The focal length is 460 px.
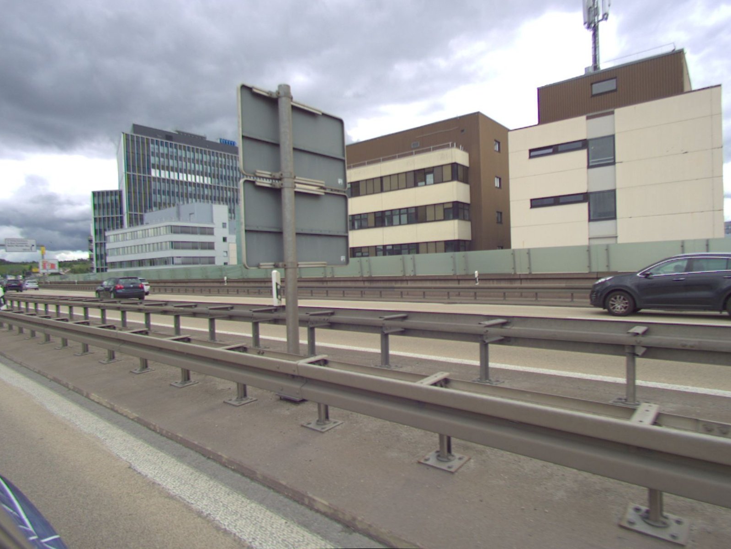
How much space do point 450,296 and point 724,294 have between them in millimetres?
10635

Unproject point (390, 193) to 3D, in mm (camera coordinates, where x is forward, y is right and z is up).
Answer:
(56306, 3157, 9756)

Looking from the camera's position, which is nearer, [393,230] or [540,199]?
[540,199]

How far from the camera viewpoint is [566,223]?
119 feet

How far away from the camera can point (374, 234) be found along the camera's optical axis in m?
58.0

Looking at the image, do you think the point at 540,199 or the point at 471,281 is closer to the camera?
the point at 471,281

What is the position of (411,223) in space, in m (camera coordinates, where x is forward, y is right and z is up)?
(62.69, 6.37, 6.79)

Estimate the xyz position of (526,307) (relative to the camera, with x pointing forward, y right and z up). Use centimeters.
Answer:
(1686, 598, -119)

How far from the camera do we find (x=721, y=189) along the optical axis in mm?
30012

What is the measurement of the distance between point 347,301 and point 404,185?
112 feet

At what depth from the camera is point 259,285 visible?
31.8 meters

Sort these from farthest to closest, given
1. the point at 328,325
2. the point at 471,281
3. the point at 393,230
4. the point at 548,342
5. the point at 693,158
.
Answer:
the point at 393,230, the point at 693,158, the point at 471,281, the point at 328,325, the point at 548,342

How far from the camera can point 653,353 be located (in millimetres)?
3910

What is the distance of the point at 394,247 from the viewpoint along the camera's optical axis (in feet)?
186

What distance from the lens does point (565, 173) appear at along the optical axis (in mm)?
36125

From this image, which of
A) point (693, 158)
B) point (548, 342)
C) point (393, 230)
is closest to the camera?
point (548, 342)

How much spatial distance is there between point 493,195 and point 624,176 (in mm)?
22135

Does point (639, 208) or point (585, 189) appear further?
point (585, 189)

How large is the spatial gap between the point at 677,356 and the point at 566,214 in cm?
3548

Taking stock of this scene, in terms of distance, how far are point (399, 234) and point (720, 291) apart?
1788 inches

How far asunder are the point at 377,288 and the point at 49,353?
49.3 feet

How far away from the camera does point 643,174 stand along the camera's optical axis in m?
32.8

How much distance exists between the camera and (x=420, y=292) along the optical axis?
2079cm
